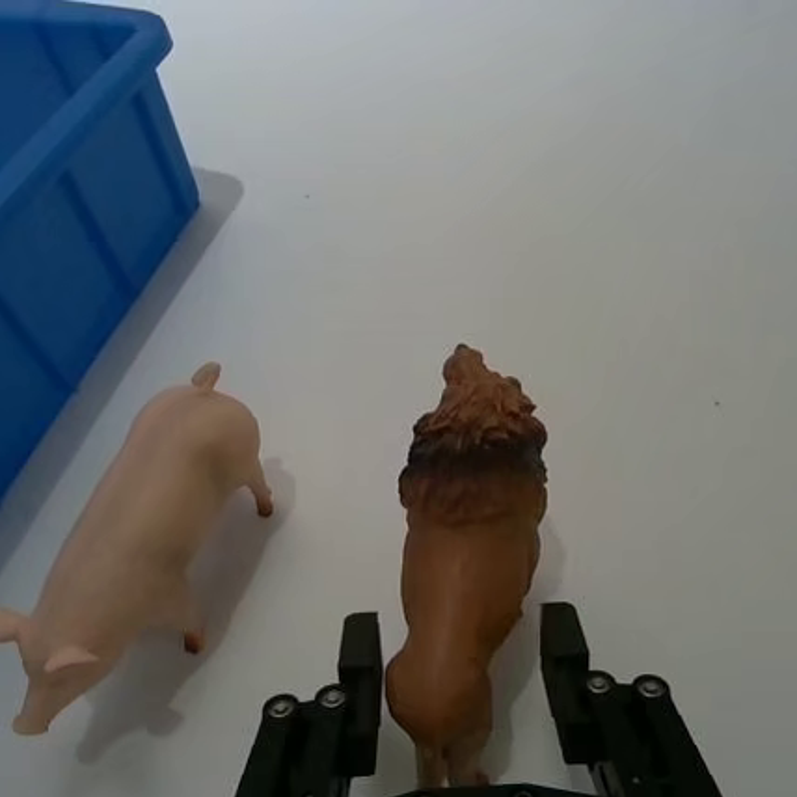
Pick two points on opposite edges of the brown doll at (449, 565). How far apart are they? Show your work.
Actual span ≈ 3.0 cm
Endpoints: (403, 563), (533, 571)
Span in pixels = sqrt((533 - 403)^2 + (571 - 563)^2) = 130 px
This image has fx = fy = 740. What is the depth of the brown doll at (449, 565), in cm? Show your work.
Distance = focal length * actual span / span in pixels = 740 * 3.0 / 130 = 17.1 cm
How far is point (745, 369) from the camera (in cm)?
24.7
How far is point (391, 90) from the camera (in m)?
0.355
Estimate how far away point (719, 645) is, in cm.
19.4
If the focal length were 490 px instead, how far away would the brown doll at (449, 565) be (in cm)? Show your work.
Distance = focal length * actual span / span in pixels = 490 * 3.0 / 130 = 11.3 cm
